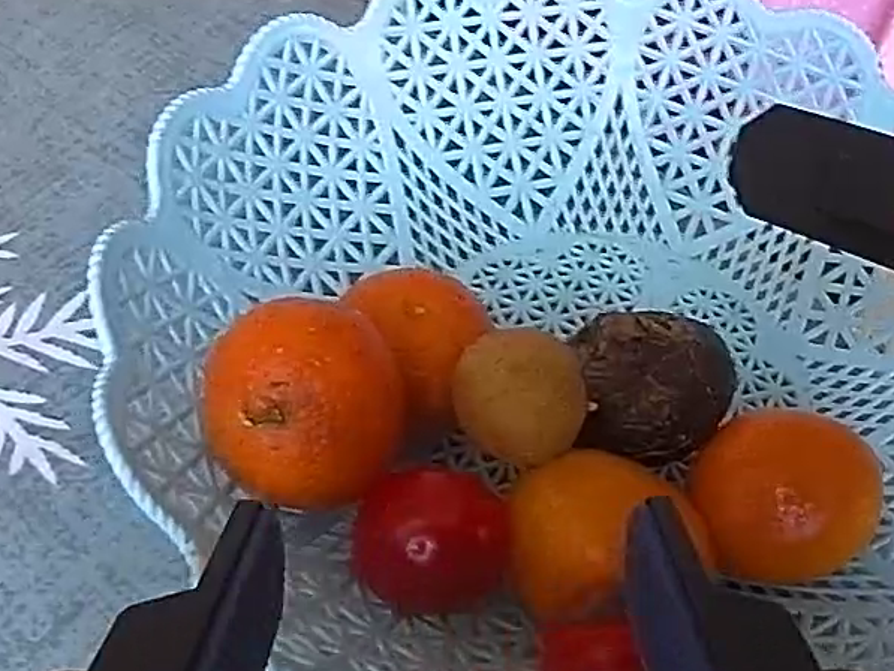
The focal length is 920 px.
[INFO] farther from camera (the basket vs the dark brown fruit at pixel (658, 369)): The basket
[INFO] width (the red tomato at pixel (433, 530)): 2.8 cm
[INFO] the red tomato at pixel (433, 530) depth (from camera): 15.8 cm
